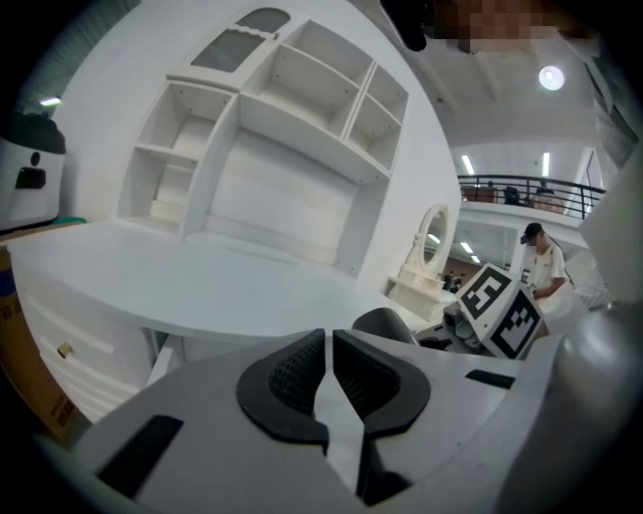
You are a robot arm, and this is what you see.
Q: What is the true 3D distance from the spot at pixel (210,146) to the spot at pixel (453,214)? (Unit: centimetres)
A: 232.7 centimetres
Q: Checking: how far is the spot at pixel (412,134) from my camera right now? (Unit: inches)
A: 36.3 inches
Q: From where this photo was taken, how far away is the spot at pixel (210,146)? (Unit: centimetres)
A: 32.4 centimetres
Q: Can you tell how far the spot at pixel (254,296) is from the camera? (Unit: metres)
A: 0.242 metres
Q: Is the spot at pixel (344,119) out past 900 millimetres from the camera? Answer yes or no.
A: No
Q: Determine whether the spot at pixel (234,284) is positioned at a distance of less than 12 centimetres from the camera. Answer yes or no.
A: No
